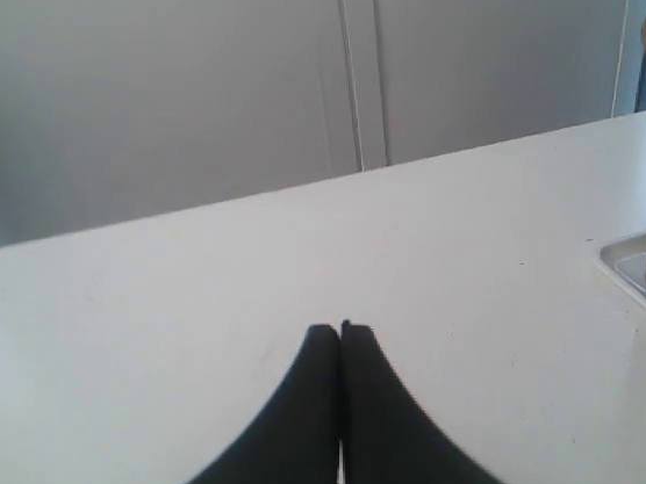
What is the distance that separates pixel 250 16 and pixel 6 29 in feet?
1.31

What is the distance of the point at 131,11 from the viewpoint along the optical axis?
3.177 feet

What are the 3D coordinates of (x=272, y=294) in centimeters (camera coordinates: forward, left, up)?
(56.9, 5.0, -5.2)

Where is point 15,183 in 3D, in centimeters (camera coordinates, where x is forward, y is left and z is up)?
(108.6, 57.5, 11.0)

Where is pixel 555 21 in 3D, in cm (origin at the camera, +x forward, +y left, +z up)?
(108.3, -44.8, 42.5)

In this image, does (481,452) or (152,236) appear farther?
(152,236)

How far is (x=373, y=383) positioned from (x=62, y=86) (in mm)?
1070

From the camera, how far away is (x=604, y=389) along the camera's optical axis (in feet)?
1.38

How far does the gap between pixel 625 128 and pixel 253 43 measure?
63.3 centimetres

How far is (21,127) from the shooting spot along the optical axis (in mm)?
1032

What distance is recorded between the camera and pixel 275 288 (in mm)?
576

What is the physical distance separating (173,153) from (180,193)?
88 millimetres

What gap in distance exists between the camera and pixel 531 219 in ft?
2.04

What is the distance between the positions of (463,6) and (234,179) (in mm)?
551

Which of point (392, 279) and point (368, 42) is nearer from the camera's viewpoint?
point (392, 279)

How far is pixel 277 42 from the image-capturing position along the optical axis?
1039mm

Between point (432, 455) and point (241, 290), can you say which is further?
point (241, 290)

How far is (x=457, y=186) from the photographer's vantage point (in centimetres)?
71.1

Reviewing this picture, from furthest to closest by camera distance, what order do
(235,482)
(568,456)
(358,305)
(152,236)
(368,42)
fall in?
(368,42)
(152,236)
(358,305)
(568,456)
(235,482)

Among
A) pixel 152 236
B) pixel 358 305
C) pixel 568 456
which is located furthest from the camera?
pixel 152 236

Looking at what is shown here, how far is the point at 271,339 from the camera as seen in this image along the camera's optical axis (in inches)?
20.19

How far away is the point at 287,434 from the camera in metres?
0.08

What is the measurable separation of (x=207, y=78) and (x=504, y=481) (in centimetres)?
87.7
